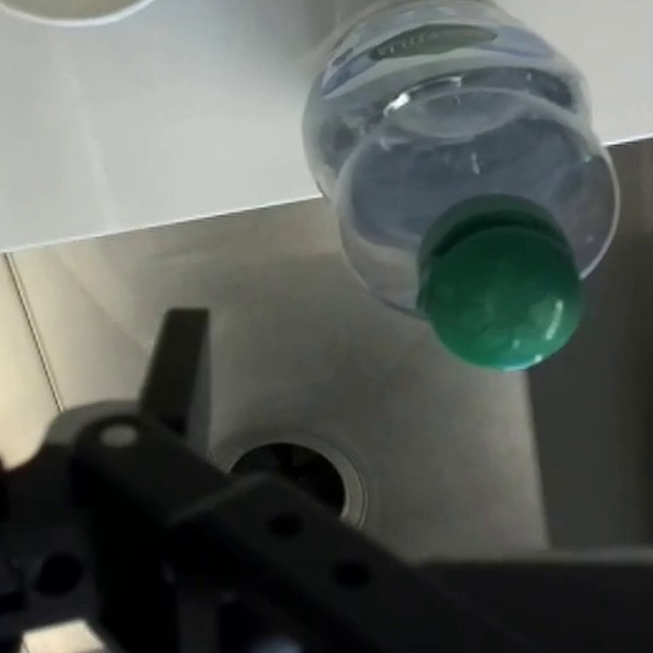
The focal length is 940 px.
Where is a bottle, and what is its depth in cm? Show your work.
Position in the image: (462, 167)
Edge pixels: (340, 228), (596, 141)
Span in pixels = sqrt((596 - 340)^2 + (228 - 141)^2) = 270 px
Actual span ≈ 6.1 cm
Depth = focal length * actual span / span in pixels = 940 * 6.1 / 270 = 21.2 cm
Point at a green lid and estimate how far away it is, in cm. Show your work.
Position in the image: (497, 257)
Edge pixels: (500, 196), (500, 368)
Span in pixels = 368 - 196 = 172 px
Actual span ≈ 3.3 cm
Depth = focal length * actual span / span in pixels = 940 * 3.3 / 172 = 18.0 cm
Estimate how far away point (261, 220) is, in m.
0.61
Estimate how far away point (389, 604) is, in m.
0.08
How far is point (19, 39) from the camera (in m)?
0.39
